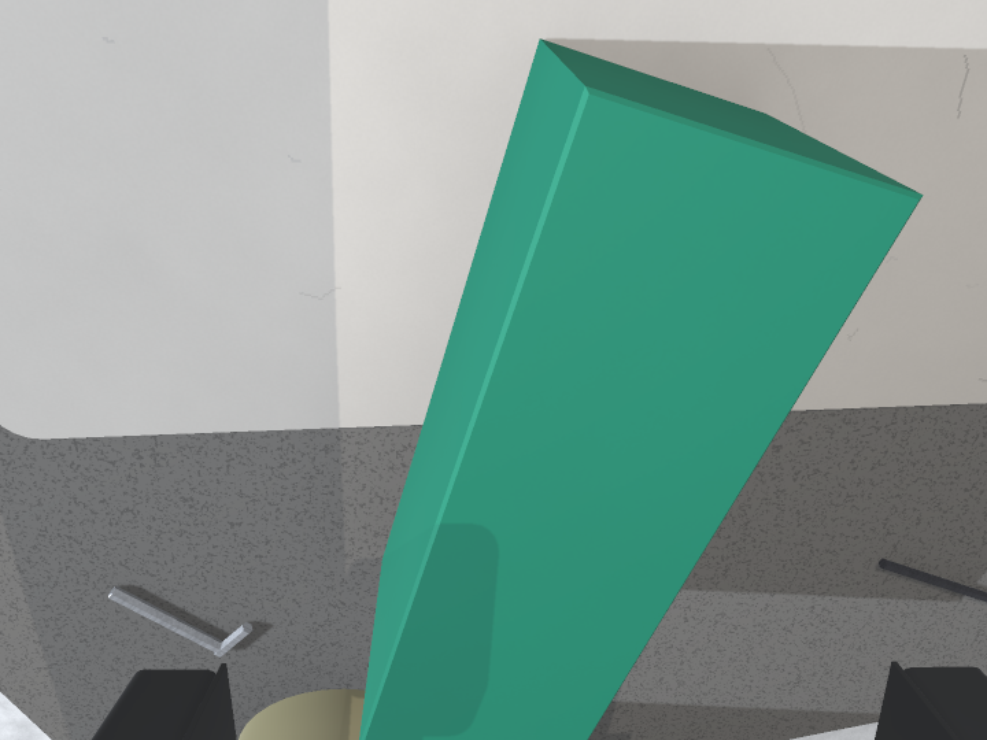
I need to center on the hex key. Shift left or right? Return JSON.
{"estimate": "left"}
What distance along the pointing axis separates the jaws from the block? Report lengths in metres. Return JSON.
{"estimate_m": 0.039}
Please tell me how far I should go up or down in the tool frame to center on the block. Report lengths in metres. Return JSON. Positive means up.
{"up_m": 0.034}
remaining gripper advance to the hex key? Report lengths in metres. Return JSON.
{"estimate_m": 0.127}
Relative to the gripper, is the block on the left? Return JSON.
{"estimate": false}
